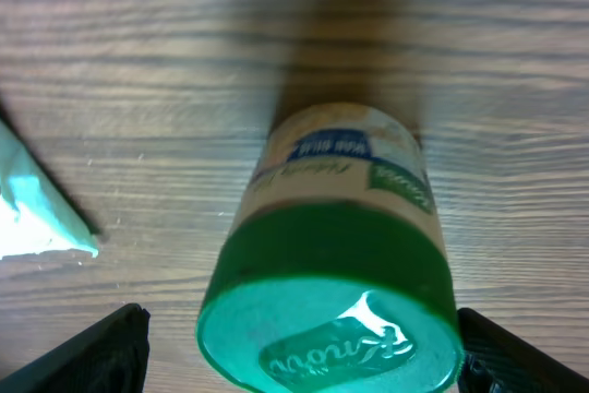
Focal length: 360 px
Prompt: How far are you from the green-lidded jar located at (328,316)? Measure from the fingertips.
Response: About 1.8 cm from the green-lidded jar located at (328,316).

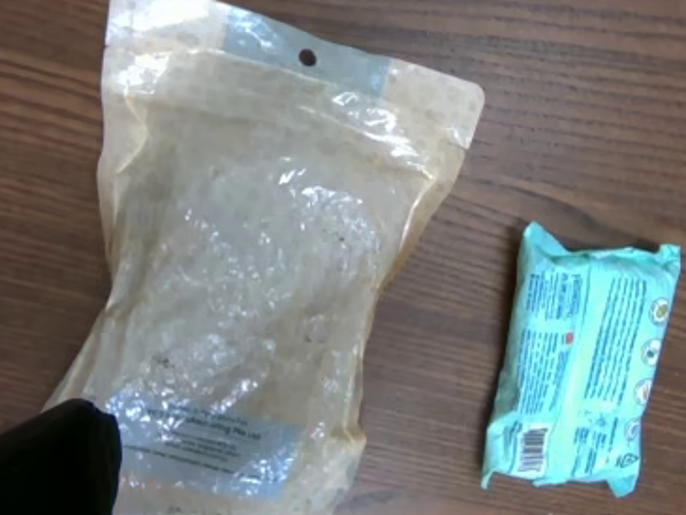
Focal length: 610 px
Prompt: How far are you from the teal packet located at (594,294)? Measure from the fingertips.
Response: About 20.2 cm from the teal packet located at (594,294).

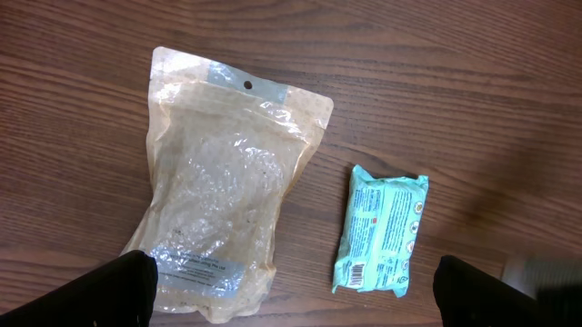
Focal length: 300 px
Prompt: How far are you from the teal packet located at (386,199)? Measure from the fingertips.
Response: About 20.1 cm from the teal packet located at (386,199).

